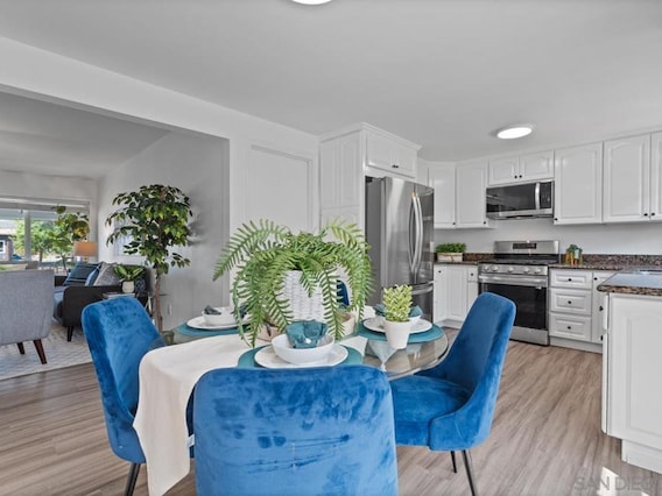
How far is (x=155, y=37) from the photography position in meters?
2.02

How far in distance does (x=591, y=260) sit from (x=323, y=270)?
4.13 m

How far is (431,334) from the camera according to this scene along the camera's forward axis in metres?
1.37

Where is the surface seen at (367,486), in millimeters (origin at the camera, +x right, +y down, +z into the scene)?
(71, 457, 674)

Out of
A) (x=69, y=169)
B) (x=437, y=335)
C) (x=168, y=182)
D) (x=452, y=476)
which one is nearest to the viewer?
(x=437, y=335)

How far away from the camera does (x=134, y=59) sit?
2.26 meters

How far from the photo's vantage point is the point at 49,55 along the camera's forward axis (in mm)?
2203

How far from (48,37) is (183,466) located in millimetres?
2403

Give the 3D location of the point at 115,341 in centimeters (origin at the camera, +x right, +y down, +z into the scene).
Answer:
(-78, 34, 130)

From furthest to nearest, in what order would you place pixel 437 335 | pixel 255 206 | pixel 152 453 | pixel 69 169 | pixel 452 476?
pixel 69 169
pixel 255 206
pixel 452 476
pixel 437 335
pixel 152 453

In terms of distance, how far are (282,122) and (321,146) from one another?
547 mm

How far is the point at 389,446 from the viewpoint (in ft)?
2.32

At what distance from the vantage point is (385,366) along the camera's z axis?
1.04 meters

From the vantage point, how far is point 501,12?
172 centimetres

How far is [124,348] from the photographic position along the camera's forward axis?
1.35 meters

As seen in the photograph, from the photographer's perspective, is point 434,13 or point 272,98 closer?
point 434,13

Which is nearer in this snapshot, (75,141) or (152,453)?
(152,453)

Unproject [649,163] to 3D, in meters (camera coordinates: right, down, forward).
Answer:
(3.11, -0.82, 3.34)

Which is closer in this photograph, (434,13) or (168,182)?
(434,13)

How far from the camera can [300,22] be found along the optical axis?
6.08ft

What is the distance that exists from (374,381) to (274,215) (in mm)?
2950

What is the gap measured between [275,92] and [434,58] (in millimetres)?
1188

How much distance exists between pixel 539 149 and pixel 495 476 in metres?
3.65
